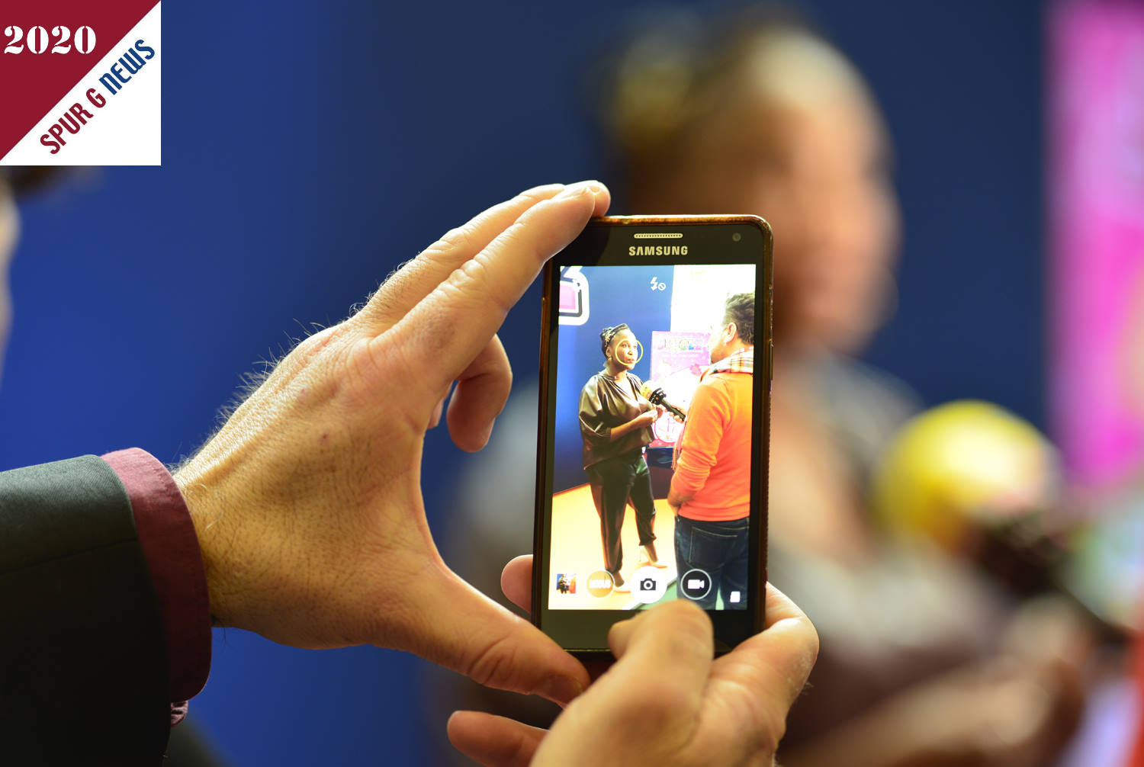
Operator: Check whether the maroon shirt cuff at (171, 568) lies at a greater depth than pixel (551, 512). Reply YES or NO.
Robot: NO.
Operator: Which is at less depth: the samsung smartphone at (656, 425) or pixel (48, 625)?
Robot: Pixel (48, 625).
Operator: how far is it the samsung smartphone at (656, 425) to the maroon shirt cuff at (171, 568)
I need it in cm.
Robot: 15.6 cm.
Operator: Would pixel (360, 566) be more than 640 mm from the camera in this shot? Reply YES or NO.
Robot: NO.
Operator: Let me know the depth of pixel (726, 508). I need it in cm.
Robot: 34.6 cm.
